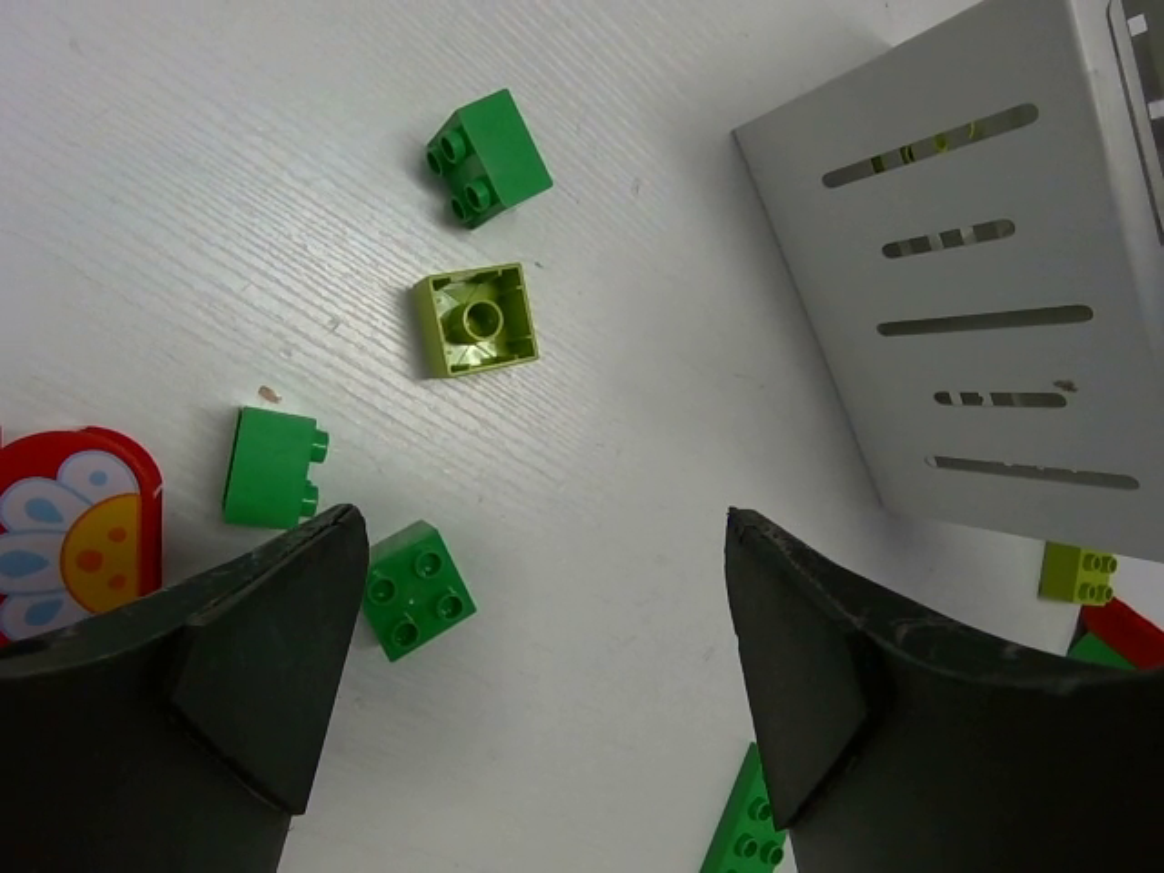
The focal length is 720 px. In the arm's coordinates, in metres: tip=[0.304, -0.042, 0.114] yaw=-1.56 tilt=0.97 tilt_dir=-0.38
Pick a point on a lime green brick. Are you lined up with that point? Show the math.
Lime green brick: at (475, 310)
Spot straight below the gripper: (407, 488)
Gap right in the image ≈ 0.020 m
Gap up in the image ≈ 0.059 m
Image right, in the arm's axes = (cos(yaw), sin(yaw)) = (cos(-1.56), sin(-1.56)) = (0.011, -1.000)
Image up, in the arm's axes = (-sin(yaw), cos(yaw)) = (1.000, 0.011)
Move = gap right × image right + gap up × image up = 0.020 × (0.011, -1.000) + 0.059 × (1.000, 0.011) = (0.059, -0.019) m
Goal = tip + move = (0.304, -0.042) + (0.059, -0.019) = (0.363, -0.061) m
Distance to move = √(0.059² + (-0.019)²) = 0.062 m
Lined up (within 0.02 m)? 0.062 ≥ 0.02, so no
